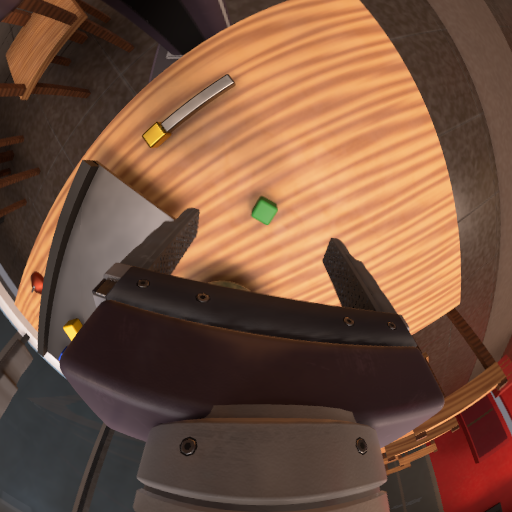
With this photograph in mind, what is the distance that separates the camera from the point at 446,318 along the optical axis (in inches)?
57.67

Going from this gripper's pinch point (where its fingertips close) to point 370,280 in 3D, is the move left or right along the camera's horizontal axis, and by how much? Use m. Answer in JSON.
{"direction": "right", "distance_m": 0.064}

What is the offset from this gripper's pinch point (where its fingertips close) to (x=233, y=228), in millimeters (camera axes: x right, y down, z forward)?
(-40, -24, 145)

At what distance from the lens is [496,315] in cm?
148.6

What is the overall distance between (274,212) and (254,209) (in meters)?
0.026

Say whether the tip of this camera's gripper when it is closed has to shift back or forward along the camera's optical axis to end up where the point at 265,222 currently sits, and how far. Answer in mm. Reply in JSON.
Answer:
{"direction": "forward", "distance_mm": 108}

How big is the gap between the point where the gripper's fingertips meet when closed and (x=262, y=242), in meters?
0.154

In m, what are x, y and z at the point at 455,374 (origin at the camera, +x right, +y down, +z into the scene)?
(2.921, 1.735, 2.028)

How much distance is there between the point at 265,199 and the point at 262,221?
0.030 metres

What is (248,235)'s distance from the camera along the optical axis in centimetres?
33.4

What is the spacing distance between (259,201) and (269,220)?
2.8cm

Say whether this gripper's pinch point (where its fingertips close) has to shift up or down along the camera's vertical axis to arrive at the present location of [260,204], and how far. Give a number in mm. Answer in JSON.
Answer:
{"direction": "up", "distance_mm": 49}

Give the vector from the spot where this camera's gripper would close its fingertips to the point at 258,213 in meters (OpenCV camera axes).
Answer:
(-0.003, -0.038, 0.102)

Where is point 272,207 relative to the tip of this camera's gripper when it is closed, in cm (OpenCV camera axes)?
(1.5, -4.5, 9.8)

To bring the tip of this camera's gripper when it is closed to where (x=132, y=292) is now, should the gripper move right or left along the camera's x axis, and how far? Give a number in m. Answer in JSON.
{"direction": "left", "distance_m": 0.045}

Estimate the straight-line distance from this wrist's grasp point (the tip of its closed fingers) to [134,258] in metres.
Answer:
0.111

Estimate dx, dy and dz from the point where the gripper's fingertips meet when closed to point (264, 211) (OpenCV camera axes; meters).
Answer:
(0.004, -0.041, 0.101)

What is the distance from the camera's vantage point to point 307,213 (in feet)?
1.033

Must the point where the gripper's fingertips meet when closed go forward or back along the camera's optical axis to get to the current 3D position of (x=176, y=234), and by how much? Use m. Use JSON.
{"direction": "back", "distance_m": 0.057}

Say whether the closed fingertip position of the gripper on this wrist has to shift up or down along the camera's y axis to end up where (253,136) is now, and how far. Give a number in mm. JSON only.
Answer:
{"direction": "up", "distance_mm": 141}
